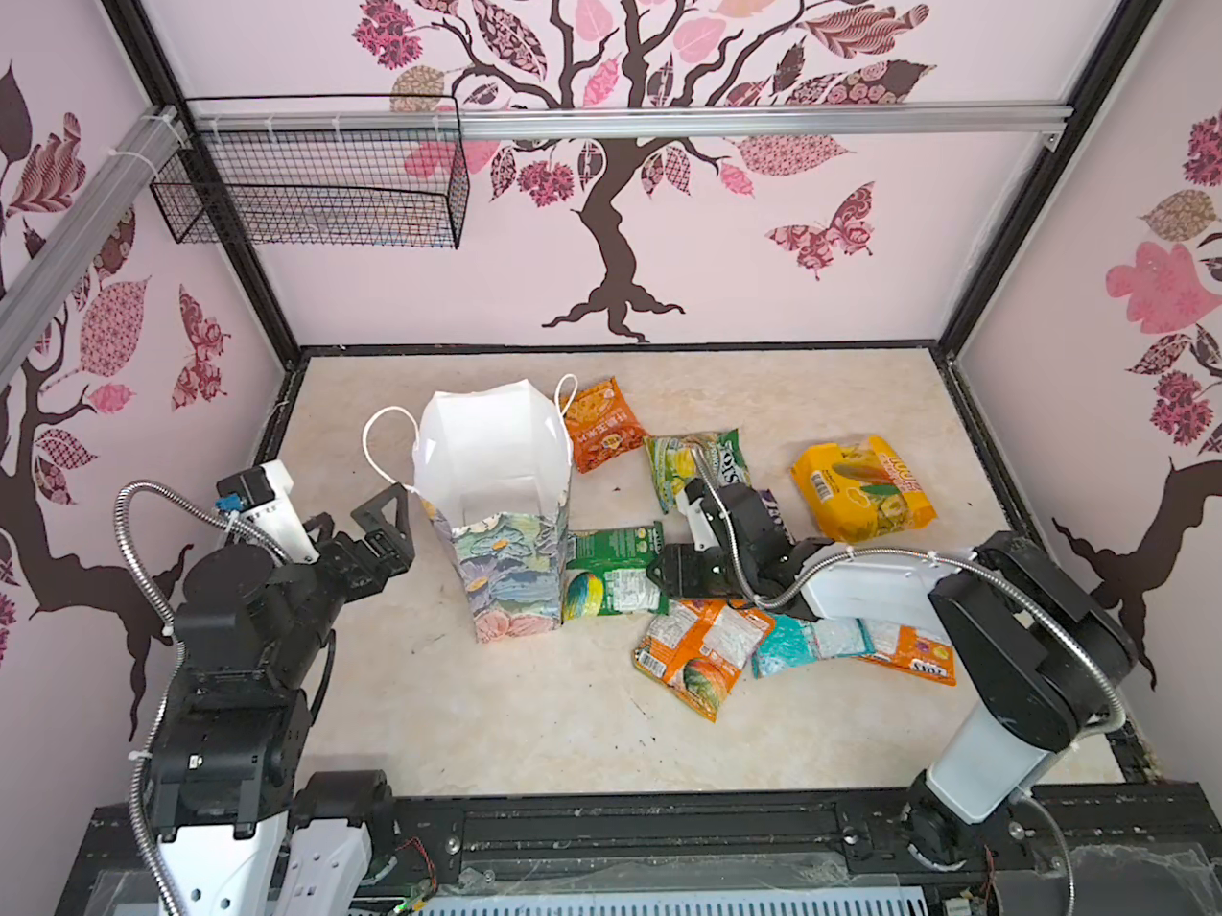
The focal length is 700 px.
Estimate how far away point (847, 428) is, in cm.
112.1
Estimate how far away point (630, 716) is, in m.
0.85
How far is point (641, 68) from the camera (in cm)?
90.6
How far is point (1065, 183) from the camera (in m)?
0.99
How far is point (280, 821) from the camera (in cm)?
45.7
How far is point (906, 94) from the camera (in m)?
0.94
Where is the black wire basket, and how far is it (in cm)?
(364, 187), 81.4 cm
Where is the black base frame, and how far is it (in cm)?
(1141, 870), 74.1 cm
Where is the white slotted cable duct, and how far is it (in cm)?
(881, 905), 72.2 cm
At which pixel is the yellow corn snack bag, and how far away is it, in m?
(854, 487), 0.986 m
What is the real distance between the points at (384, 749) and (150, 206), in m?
0.70
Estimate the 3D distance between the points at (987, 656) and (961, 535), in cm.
58.5
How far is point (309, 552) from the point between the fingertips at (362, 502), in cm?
10.5
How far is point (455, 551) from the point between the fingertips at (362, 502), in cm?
11.0
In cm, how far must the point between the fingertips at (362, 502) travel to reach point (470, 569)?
14.7
